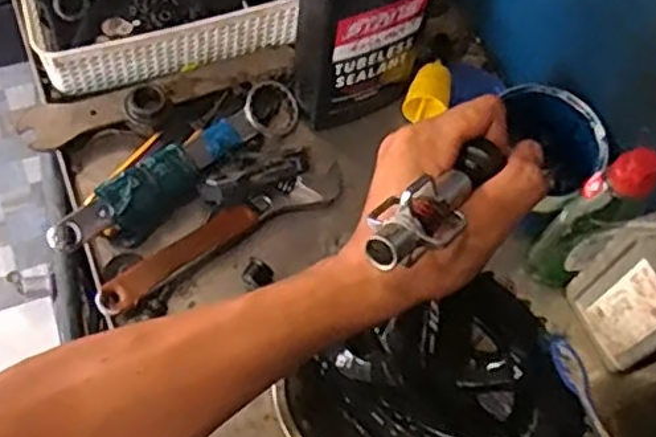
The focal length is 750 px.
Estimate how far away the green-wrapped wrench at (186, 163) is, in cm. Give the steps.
Edges: (57, 251), (294, 96)
Real size across the line of sight: about 24.4 cm
Size in pixels = sqrt((294 - 57)^2 + (251 - 96)^2) = 283 px
Depth = focal length * real size / size in pixels = 750 * 24.4 / 283 = 64.7 cm
